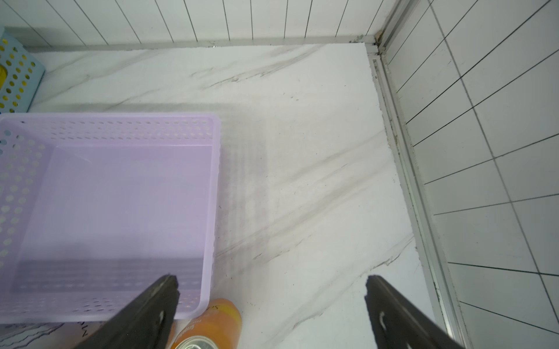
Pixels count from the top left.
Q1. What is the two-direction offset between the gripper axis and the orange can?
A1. Left 2.4 inches and down 5.3 inches.

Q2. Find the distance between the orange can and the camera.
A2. 7.9 inches.

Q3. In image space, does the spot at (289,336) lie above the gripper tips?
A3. No.

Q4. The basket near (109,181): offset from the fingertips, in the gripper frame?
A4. Left 11.3 inches, down 3.0 inches and forward 9.4 inches.

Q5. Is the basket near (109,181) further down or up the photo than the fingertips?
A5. Up.

